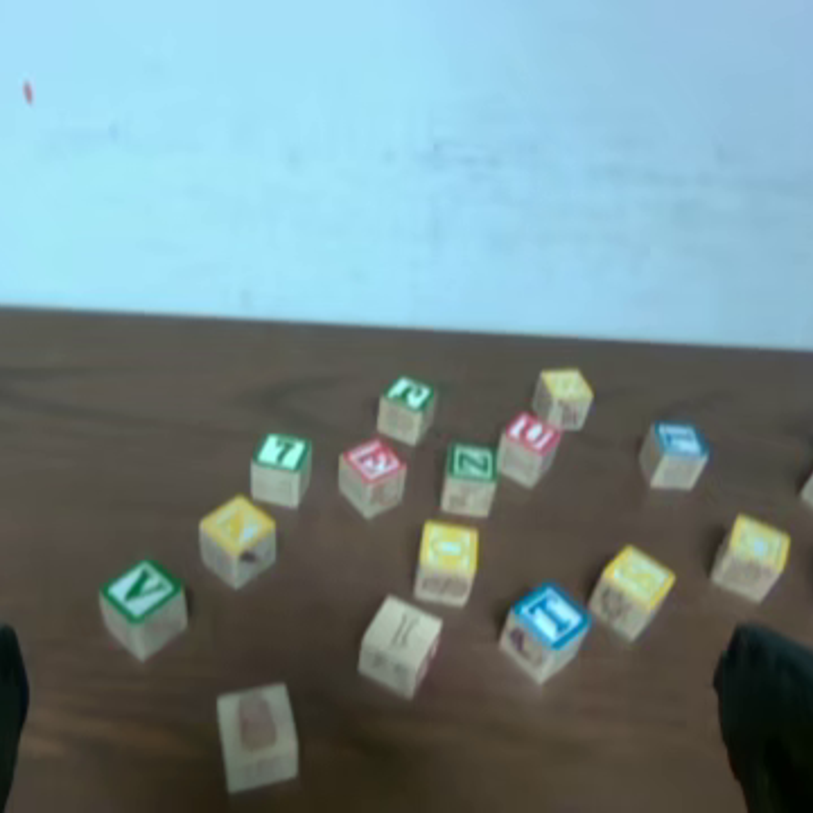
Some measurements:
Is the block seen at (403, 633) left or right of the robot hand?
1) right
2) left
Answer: 1) right
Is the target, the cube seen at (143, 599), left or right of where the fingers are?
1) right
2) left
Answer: 2) left
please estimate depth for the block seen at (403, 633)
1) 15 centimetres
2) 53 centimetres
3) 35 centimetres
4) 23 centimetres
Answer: 3) 35 centimetres
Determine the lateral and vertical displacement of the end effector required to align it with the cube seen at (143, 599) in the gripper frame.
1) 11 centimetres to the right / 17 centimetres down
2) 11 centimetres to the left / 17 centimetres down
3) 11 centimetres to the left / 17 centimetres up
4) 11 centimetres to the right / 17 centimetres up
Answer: 2) 11 centimetres to the left / 17 centimetres down
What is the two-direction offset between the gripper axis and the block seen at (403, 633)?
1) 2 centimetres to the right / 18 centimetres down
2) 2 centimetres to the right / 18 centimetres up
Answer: 1) 2 centimetres to the right / 18 centimetres down
